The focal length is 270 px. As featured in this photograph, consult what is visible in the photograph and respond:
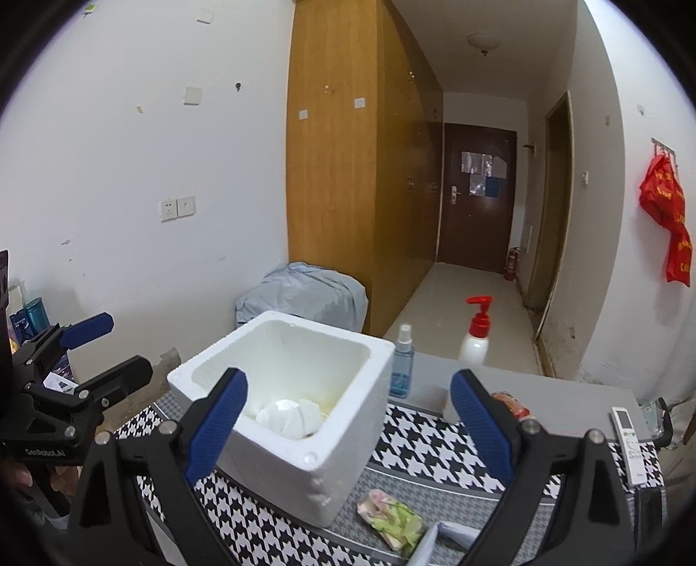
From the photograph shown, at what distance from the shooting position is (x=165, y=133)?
749mm

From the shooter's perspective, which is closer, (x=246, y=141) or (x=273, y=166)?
(x=246, y=141)

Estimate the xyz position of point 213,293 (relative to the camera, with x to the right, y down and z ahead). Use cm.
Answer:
(-67.6, -1.5, 121.7)

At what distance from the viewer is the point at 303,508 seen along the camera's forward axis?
0.620 ft

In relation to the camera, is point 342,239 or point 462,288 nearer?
point 342,239

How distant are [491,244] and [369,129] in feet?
9.321

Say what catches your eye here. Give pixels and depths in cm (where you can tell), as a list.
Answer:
- red-capped pump bottle (476, 335): 31.4 cm
- white remote (629, 436)
- blue spray bottle (403, 362): 39.3 cm

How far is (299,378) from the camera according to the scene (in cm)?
35.1

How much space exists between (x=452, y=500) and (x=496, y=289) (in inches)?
121.55

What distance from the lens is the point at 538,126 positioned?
1.945 m

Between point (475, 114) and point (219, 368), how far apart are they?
4.016 m

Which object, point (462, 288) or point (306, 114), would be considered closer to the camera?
point (306, 114)

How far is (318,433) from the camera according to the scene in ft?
0.567

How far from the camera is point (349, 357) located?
29.7 centimetres

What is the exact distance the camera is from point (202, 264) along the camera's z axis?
44.42 inches

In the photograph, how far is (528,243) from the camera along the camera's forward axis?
101.73 inches

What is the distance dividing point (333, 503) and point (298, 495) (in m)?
0.046

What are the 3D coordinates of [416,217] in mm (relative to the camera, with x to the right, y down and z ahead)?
(608, -702, 2241)
